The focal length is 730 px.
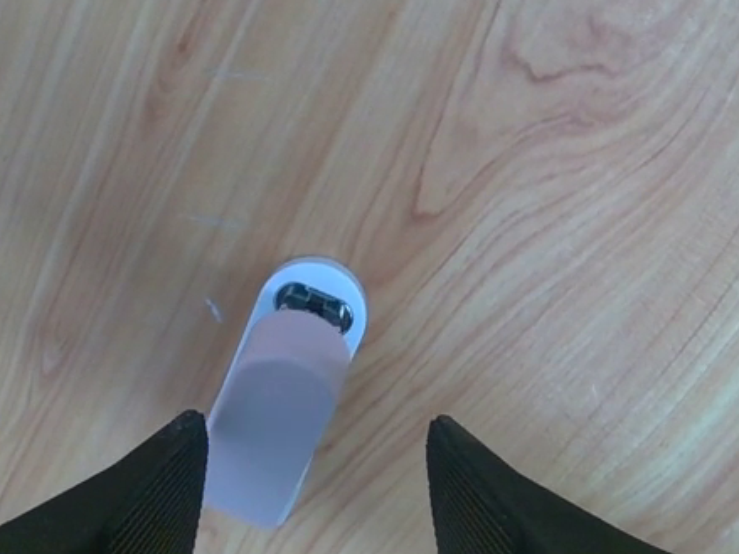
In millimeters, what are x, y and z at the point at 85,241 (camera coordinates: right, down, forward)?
(-73, -9, 182)

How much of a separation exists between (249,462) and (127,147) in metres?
0.082

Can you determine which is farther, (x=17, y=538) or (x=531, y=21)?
(x=531, y=21)

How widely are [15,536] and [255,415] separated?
0.069 metres

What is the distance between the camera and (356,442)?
0.195 m

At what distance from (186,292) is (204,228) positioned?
0.018 m

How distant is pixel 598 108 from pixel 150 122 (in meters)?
0.105

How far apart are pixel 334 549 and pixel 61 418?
0.086 m

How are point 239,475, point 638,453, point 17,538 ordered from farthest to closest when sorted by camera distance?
point 638,453 → point 239,475 → point 17,538

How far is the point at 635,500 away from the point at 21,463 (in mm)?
172

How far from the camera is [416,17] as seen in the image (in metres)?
0.168

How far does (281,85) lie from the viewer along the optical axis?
0.172 meters

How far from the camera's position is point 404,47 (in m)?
0.170

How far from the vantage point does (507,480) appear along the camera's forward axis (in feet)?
0.331

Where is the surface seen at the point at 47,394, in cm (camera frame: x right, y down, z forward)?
(-8.9, 3.2, 19.3)

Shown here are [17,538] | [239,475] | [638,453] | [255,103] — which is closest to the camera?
[17,538]

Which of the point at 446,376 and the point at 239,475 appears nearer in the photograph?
the point at 239,475

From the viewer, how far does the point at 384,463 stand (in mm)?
197

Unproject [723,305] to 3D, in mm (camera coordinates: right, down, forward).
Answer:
(86, 7, 184)

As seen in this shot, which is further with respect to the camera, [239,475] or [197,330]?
[197,330]

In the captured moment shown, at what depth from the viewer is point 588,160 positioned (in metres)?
0.176

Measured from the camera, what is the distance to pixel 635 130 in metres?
0.174

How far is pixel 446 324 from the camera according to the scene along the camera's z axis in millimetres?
186
